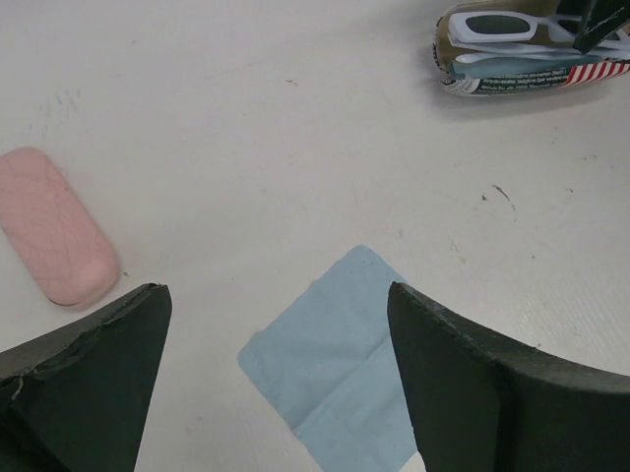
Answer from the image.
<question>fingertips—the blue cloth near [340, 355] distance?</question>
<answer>Around 18.8 cm.</answer>
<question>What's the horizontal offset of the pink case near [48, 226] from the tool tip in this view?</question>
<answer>Left: 18.3 cm.</answer>
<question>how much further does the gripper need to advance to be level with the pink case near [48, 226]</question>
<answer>Around 14.0 cm.</answer>
